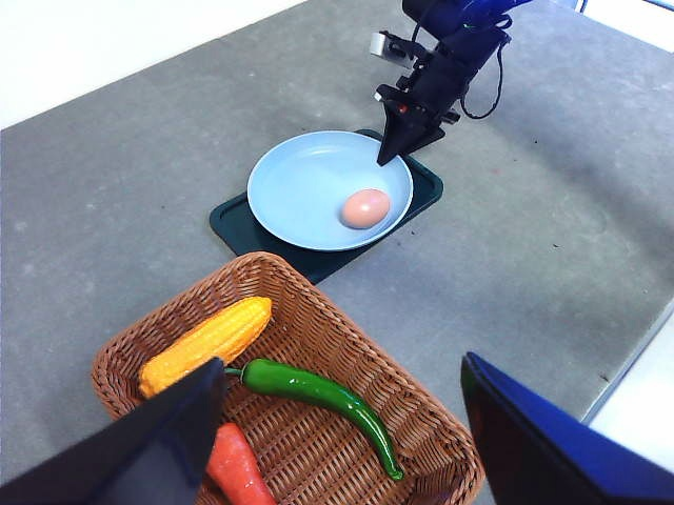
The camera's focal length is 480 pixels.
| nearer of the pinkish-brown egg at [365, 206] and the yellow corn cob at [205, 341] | the yellow corn cob |
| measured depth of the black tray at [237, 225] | 0.58 m |
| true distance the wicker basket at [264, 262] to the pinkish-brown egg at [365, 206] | 0.14 m |
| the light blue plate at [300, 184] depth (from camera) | 0.62 m |
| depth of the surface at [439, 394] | 0.46 m |
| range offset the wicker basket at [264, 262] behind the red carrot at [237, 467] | 0.10 m |
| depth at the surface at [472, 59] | 0.54 m |
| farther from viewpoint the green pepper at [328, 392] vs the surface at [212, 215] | the surface at [212, 215] |
